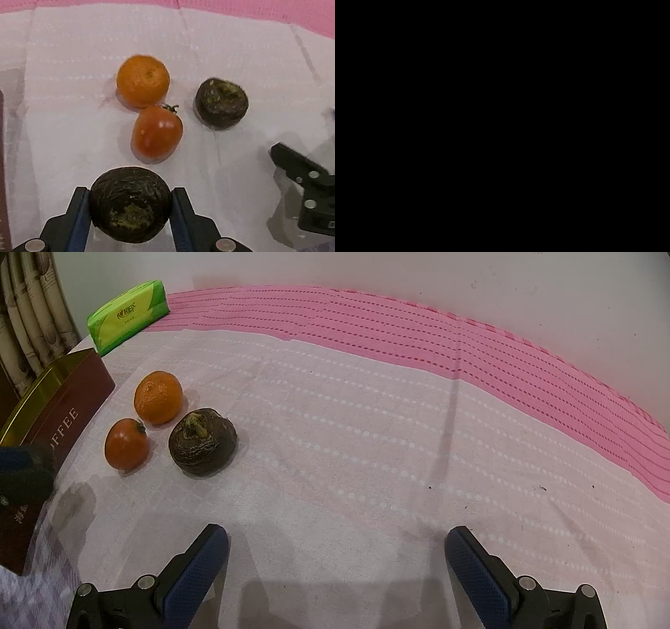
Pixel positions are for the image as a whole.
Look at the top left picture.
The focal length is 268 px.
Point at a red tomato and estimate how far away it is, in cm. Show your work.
Position in the image: (155, 133)
Edge pixels: (144, 160), (168, 110)
Span in the image = sqrt((168 - 144)**2 + (160 - 110)**2) = 55 px
Actual span ~ 3.5 cm
Depth = focal length * actual span / span in the image = 268 * 3.5 / 55 = 17.1 cm
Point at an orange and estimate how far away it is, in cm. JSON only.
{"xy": [142, 80], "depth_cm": 18.0}
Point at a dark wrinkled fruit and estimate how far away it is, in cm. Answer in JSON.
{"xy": [129, 208], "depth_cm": 10.6}
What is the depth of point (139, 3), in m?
0.263
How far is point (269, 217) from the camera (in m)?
0.164
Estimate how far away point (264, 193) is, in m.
0.172
